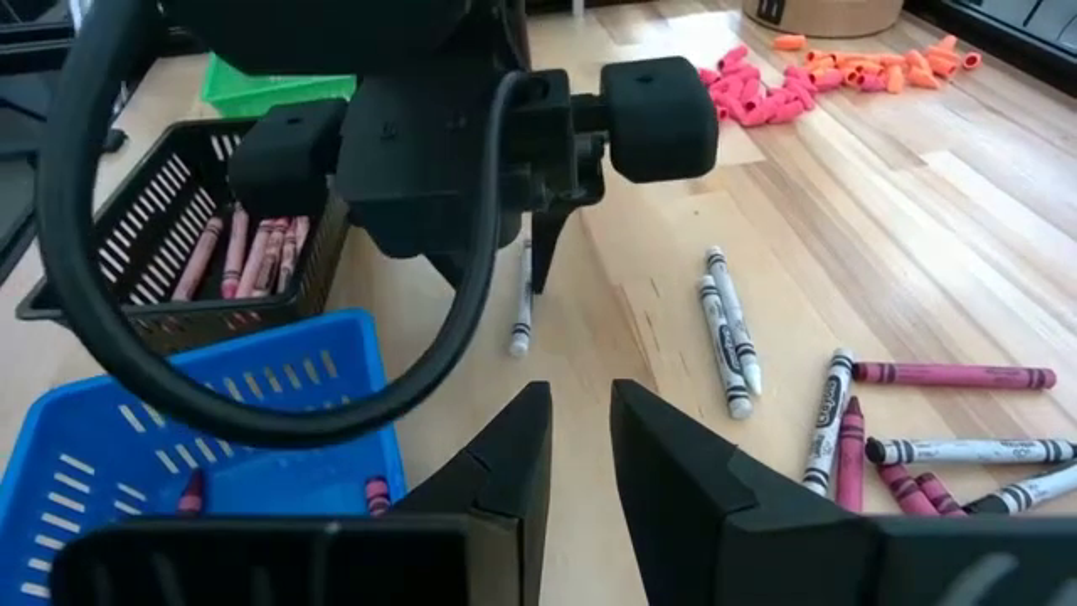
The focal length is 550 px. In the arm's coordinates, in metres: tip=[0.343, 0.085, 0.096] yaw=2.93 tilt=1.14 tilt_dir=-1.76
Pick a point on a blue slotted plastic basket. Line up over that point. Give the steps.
Blue slotted plastic basket: at (106, 457)
Where the gripper would land: (583, 585)
Error right in the picture ≈ -0.167 m
Error up in the picture ≈ 0.035 m
Picture right, in the arm's axes = (cos(yaw), sin(yaw)) = (cos(2.93), sin(2.93)) = (-0.978, 0.210)
Picture up, in the arm's axes = (-sin(yaw), cos(yaw)) = (-0.210, -0.978)
Move = error right × picture right + error up × picture up = -0.167 × (-0.978, 0.210) + 0.035 × (-0.210, -0.978) = (0.156, -0.069) m
Target = tip + move = (0.343, 0.085) + (0.156, -0.069) = (0.499, 0.016) m
Distance to move = √(0.156² + (-0.069)²) = 0.171 m
Already lined up (within 0.02 m)? 0.171 ≥ 0.02, so no
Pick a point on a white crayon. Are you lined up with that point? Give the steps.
White crayon: at (716, 258)
Where the gripper would land: (583, 585)
Error right in the picture ≈ 0.079 m
Error up in the picture ≈ 0.157 m
Picture right, in the arm's axes = (cos(yaw), sin(yaw)) = (cos(2.93), sin(2.93)) = (-0.978, 0.210)
Picture up, in the arm's axes = (-sin(yaw), cos(yaw)) = (-0.210, -0.978)
Move = error right × picture right + error up × picture up = 0.079 × (-0.978, 0.210) + 0.157 × (-0.210, -0.978) = (-0.110, -0.137) m
Target = tip + move = (0.343, 0.085) + (-0.110, -0.137) = (0.233, -0.052) m
Distance to move = √((-0.110)² + (-0.137)²) = 0.176 m
Lined up (within 0.02 m)? 0.176 ≥ 0.02, so no
